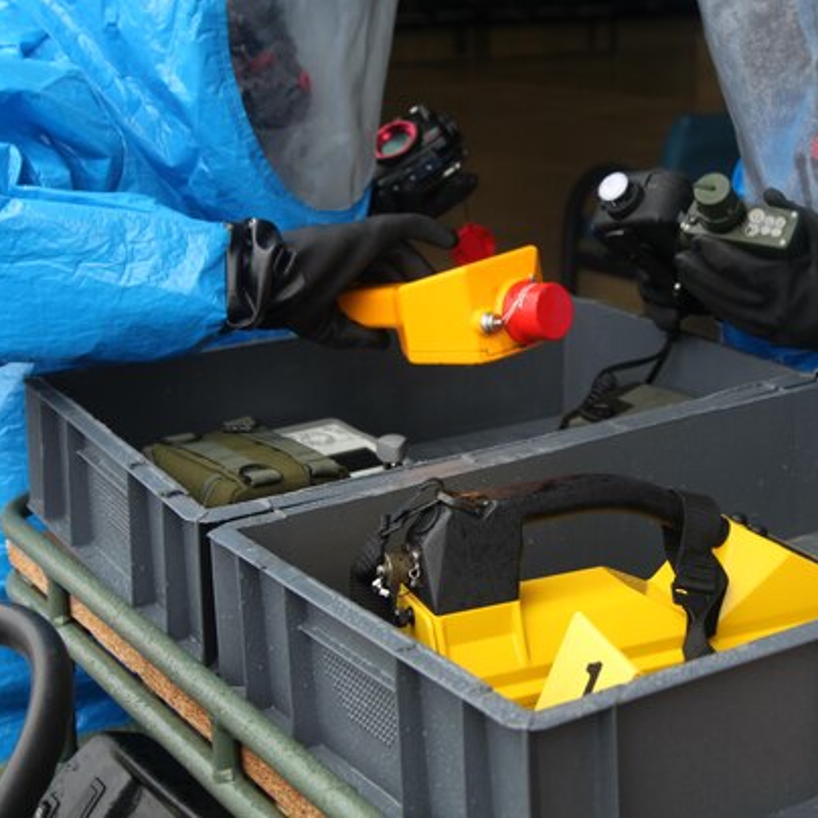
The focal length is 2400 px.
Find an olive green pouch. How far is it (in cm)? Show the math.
Position in the image: (239, 464)
Edges: (142, 452), (347, 470)
Size in pixels = √((347 − 142)² + (470 − 452)²) = 206 px
Physical size ≈ 13.6 cm
Distance = focal length × physical size / size in pixels = 2400 × 13.6 / 206 = 158.4 cm
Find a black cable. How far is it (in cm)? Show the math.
Position in the image: (614, 385)
Edges: (559, 428), (679, 333)
Size in pixels = √((679 − 559)² + (428 − 333)²) = 153 px
Physical size ≈ 11.3 cm
Distance = focal length × physical size / size in pixels = 2400 × 11.3 / 153 = 177.3 cm
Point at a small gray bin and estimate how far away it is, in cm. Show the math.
Position in the image: (300, 391)
Edges: (33, 495), (780, 367)
Size in pixels = √((780 − 33)² + (495 − 367)²) = 758 px
Physical size ≈ 56.0 cm
Distance = focal length × physical size / size in pixels = 2400 × 56.0 / 758 = 177.3 cm
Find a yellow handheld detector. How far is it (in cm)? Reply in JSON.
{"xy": [590, 604], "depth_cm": 134.8}
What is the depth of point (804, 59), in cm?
176.5
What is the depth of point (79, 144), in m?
1.694
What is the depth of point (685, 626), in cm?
133.9
